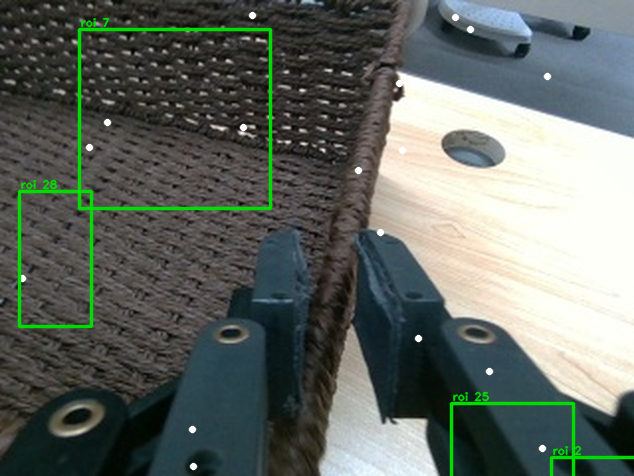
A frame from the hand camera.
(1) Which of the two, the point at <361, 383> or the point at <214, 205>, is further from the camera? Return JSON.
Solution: {"value": "point at <214, 205>"}
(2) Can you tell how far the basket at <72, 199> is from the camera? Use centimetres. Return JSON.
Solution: {"value_cm": 27}
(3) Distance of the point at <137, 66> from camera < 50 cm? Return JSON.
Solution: {"value": true}
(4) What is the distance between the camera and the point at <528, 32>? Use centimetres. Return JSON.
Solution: {"value_cm": 168}
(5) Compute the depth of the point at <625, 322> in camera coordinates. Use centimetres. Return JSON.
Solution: {"value_cm": 25}
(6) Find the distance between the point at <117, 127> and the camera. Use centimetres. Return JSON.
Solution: {"value_cm": 32}
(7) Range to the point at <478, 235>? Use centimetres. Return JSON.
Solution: {"value_cm": 29}
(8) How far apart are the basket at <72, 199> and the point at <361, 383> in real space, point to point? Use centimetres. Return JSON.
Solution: {"value_cm": 21}
